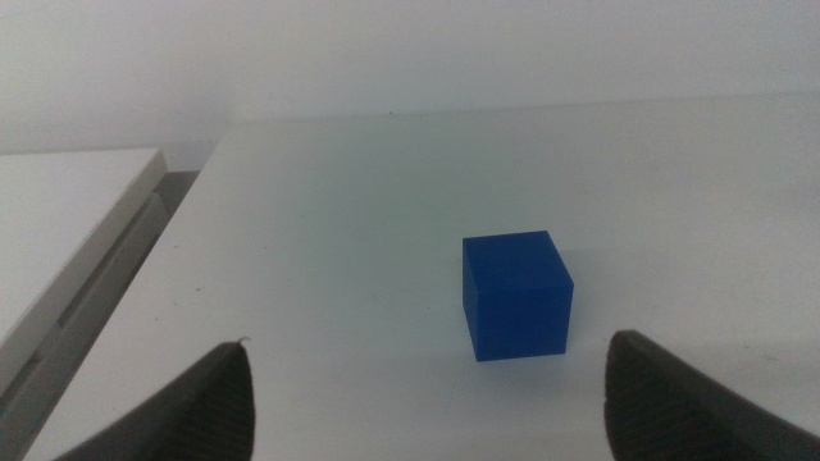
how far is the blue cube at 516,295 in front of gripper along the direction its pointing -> Approximately 15.9 cm.
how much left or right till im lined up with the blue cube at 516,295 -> Right 5.0 cm.
